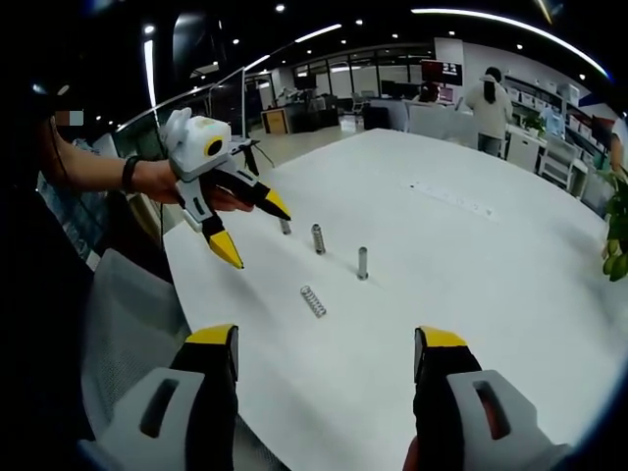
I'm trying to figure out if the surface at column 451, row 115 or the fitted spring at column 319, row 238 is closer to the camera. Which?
The fitted spring at column 319, row 238, by the look of it.
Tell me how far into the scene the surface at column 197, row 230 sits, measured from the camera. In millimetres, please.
Maybe 204 millimetres.
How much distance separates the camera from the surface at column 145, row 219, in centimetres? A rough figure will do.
I'd estimate 154 centimetres.
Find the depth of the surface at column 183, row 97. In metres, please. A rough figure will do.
3.92 metres or so.
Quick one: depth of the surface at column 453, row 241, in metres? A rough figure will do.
About 0.33 metres from the camera.
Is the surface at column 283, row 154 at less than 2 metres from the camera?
no
